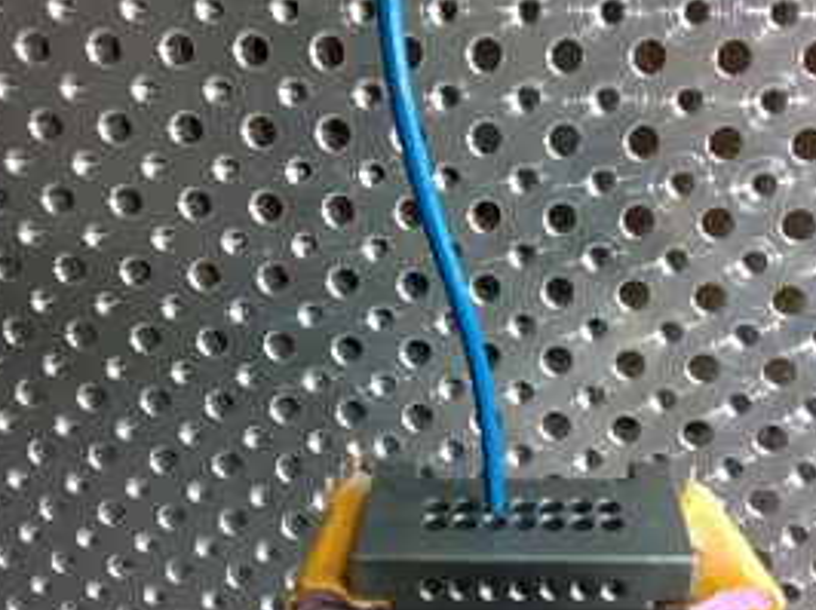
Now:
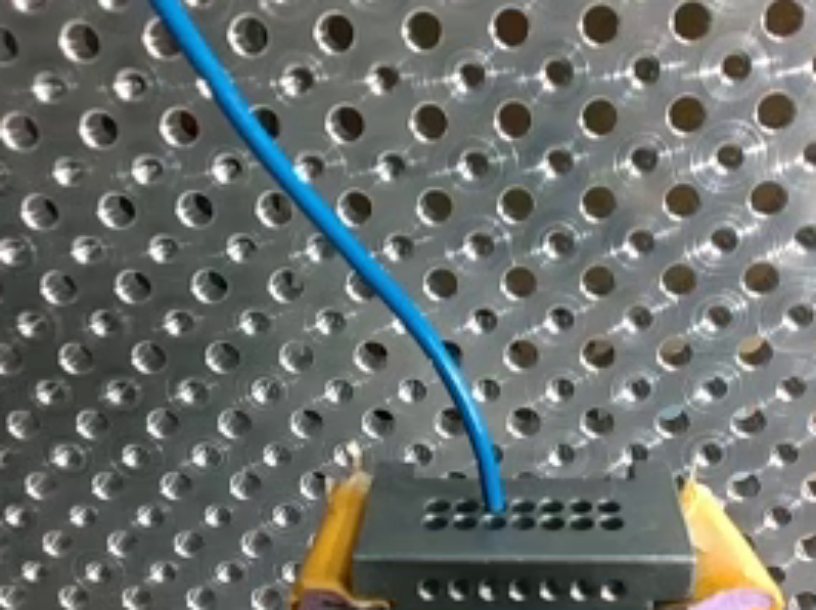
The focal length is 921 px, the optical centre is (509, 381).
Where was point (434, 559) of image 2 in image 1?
moved
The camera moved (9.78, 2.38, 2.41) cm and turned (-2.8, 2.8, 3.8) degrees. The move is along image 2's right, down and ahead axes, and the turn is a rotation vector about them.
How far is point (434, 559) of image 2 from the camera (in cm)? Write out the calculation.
Same point in image 1: it moved, so can't triangulate
Depth ≈ 11.8 cm
